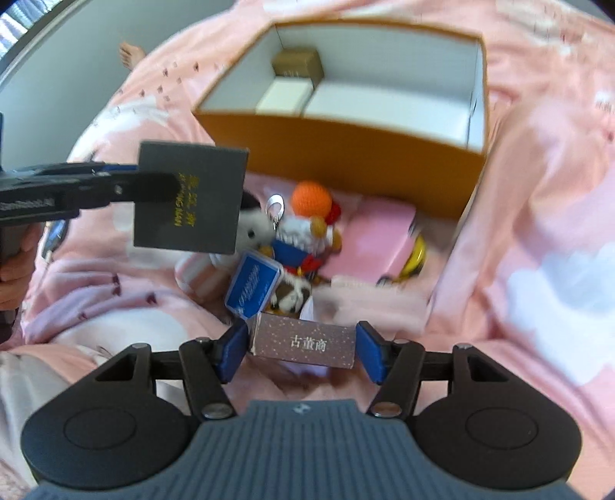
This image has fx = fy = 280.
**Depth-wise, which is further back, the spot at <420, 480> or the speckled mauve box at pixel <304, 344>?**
The speckled mauve box at pixel <304, 344>, I'd say.

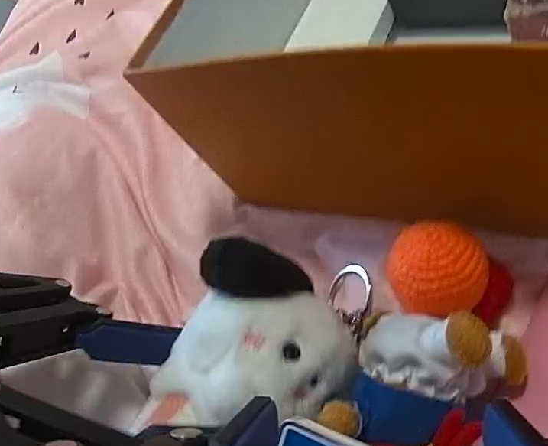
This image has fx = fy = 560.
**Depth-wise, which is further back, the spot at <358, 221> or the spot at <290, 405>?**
The spot at <358, 221>, I'd say.

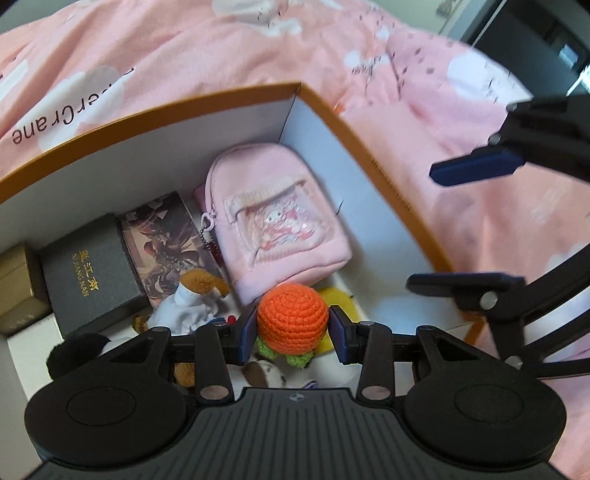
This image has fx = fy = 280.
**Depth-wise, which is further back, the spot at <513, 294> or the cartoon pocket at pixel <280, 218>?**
The cartoon pocket at pixel <280, 218>, I'd say.

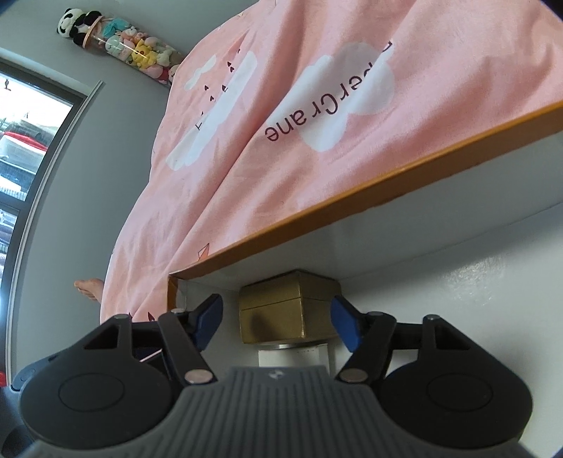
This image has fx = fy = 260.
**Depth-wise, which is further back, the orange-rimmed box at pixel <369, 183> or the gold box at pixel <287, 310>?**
The gold box, I'd say.

